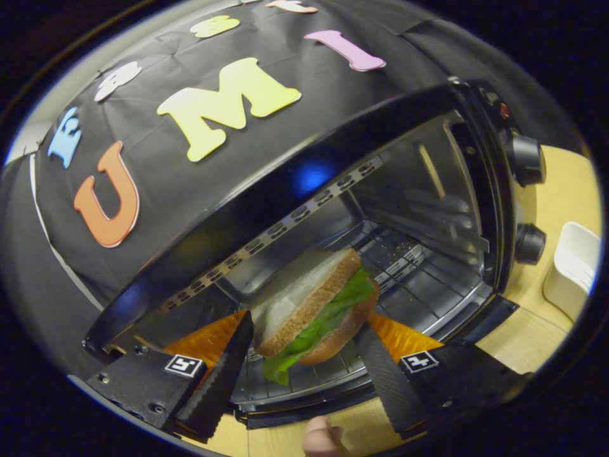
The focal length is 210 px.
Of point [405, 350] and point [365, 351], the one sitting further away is point [365, 351].
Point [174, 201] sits 43.6 cm from the camera.
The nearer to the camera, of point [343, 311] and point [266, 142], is point [343, 311].
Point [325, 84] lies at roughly 43.5 cm from the camera.
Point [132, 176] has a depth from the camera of 39.6 cm.
